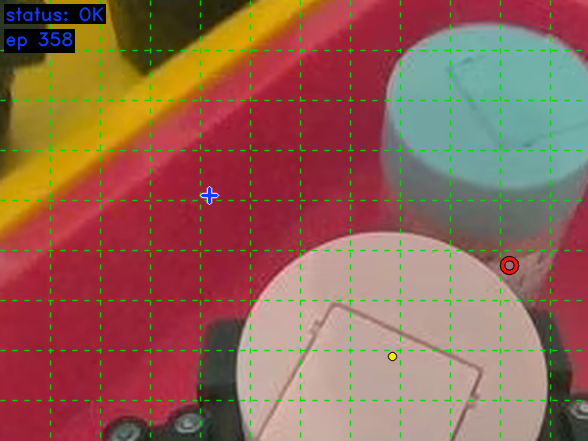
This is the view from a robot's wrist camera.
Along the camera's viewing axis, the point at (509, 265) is 20.8 cm out.
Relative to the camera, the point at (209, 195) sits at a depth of 23.1 cm.
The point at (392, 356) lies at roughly 15.1 cm from the camera.
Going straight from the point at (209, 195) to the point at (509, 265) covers 7.8 cm.
